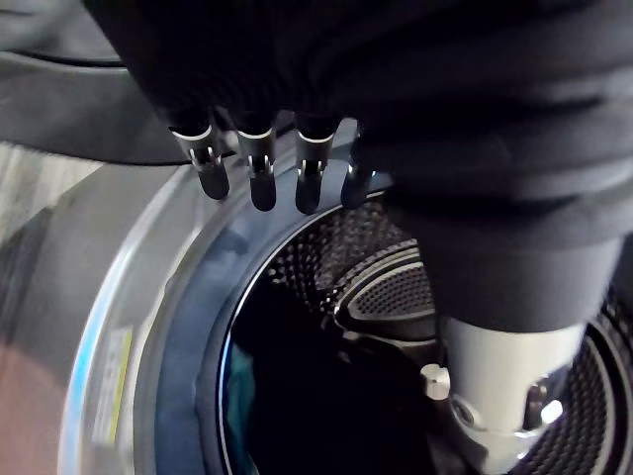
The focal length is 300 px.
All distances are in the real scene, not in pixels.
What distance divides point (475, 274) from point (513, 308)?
11 mm

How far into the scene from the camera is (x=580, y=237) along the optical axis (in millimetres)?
58

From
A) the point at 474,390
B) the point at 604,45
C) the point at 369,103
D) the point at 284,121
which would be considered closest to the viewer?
the point at 604,45

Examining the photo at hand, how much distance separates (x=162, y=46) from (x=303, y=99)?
0.04 meters

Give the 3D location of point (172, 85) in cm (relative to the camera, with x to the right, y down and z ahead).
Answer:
(-4.5, -4.7, 8.8)

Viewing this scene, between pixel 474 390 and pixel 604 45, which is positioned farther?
pixel 474 390

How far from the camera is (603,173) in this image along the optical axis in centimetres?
5.3

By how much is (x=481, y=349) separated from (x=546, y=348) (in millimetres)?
15

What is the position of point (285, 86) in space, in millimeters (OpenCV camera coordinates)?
(-11, -43, 80)

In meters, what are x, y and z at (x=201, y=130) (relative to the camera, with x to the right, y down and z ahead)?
(-0.047, -0.045, 0.115)

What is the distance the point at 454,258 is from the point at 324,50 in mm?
56

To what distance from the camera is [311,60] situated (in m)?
0.07

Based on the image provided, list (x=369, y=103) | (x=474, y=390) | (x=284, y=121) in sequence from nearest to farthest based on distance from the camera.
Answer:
1. (x=369, y=103)
2. (x=474, y=390)
3. (x=284, y=121)

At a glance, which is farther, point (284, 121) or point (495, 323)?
point (284, 121)

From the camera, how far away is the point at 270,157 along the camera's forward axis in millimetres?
146

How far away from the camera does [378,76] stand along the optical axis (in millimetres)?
60

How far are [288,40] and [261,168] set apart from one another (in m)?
0.08

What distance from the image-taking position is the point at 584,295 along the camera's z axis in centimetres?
6.6

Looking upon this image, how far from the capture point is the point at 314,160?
0.502ft

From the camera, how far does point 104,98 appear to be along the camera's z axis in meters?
0.17

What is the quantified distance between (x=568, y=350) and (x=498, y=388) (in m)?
0.02

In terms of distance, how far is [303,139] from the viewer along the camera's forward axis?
0.13 meters
